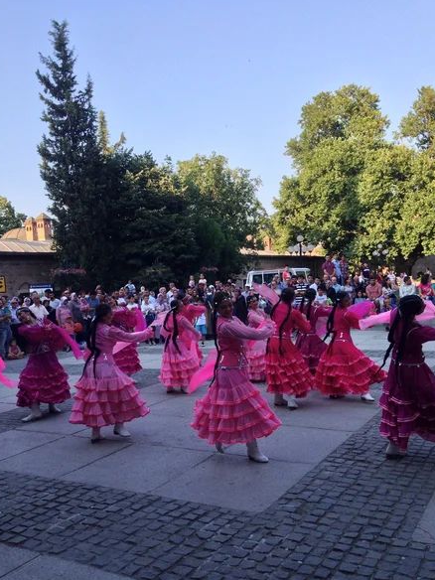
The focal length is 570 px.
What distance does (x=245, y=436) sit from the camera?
5.91 meters

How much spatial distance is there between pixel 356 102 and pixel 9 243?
88.9 ft

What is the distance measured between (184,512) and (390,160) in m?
32.6

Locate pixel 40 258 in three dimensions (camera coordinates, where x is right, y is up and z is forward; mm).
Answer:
(-8759, 1546, 28100)

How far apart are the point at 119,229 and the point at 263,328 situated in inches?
920

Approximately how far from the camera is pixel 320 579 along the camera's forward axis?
147 inches

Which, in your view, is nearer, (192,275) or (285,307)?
(285,307)

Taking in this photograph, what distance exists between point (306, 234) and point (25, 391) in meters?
31.6

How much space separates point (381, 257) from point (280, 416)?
3016cm

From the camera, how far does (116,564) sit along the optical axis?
4.06 meters

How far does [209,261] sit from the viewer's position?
1218 inches

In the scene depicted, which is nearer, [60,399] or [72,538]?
[72,538]

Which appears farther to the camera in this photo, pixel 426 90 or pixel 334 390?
pixel 426 90

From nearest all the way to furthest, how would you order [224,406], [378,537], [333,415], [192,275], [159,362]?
1. [378,537]
2. [224,406]
3. [333,415]
4. [159,362]
5. [192,275]

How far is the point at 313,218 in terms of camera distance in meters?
38.1

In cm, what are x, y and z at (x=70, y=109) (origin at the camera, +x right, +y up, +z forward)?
(-721, 882, 2785)

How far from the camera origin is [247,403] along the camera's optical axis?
5.98 m

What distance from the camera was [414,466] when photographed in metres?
5.67

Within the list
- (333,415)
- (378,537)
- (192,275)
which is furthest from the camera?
(192,275)

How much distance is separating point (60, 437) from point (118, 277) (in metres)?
21.9

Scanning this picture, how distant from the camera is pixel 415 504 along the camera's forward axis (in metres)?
4.78

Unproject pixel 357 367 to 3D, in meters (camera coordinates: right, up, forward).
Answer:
(2.07, -1.16, 8.46)

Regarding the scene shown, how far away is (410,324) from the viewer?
587 cm
